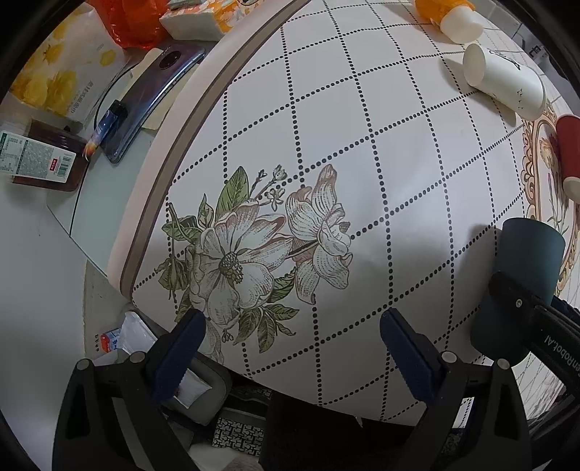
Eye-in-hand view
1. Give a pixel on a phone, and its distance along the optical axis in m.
(x=152, y=97), 0.166 meters
